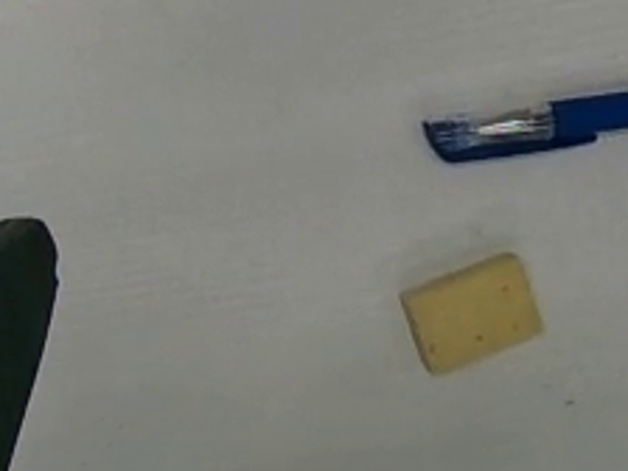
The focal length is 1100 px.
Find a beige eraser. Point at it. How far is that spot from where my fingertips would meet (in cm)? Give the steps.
Where the fingertips would meet: pixel (377, 246), depth: about 14.9 cm
Beige eraser: pixel (475, 312), depth: about 28.4 cm
Forward = object depth - fingertip depth = 28.4 - 14.9 = 13.5 cm
Right of the fingertips: about 2.0 cm
Down from the fingertips: about 3.3 cm
Total distance = sqrt(forward^2 + right^2 + down^2) = sqrt(13.5^2 + 2.0^2 + 3.3^2) = 14.0 cm
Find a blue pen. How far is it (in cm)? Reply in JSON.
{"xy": [576, 119], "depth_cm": 29.6}
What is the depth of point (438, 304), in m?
0.283
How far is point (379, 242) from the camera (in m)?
0.289
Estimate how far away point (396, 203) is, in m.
0.290
